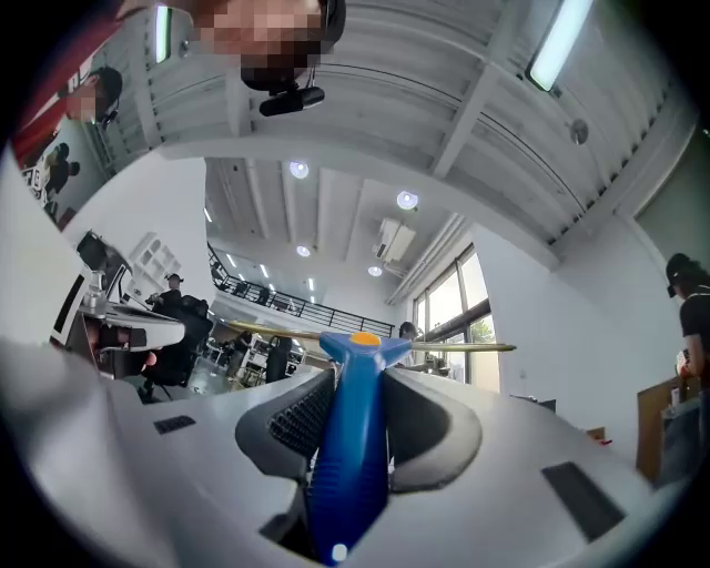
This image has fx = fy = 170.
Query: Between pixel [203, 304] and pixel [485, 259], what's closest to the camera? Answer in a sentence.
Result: Between pixel [485, 259] and pixel [203, 304], the nearer to the camera turns out to be pixel [203, 304].
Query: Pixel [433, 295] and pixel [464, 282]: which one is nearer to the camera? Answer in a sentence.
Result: Between pixel [433, 295] and pixel [464, 282], the one that comes first in depth is pixel [464, 282].
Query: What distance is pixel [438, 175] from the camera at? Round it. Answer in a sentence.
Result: The depth of pixel [438, 175] is 4 ft.
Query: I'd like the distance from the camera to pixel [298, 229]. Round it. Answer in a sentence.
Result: The distance between the lens and pixel [298, 229] is 26 ft.
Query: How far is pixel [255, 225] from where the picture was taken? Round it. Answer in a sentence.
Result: Pixel [255, 225] lies at roughly 25 ft from the camera.
